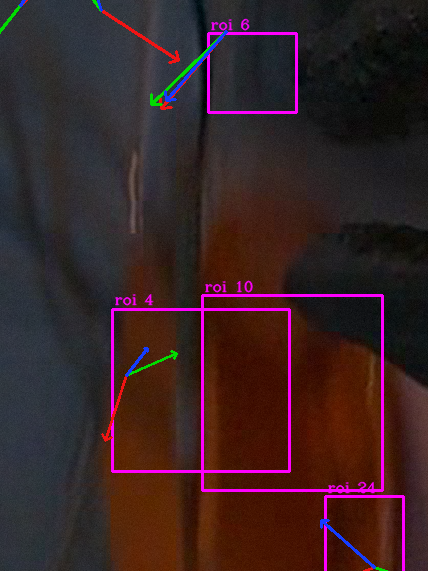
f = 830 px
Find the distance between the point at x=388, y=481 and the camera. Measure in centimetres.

24.8

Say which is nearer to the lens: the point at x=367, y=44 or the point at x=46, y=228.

point at x=367, y=44

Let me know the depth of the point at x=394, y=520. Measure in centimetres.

25.0

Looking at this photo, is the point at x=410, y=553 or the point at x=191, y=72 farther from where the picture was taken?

point at x=191, y=72

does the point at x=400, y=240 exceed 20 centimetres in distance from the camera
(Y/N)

N

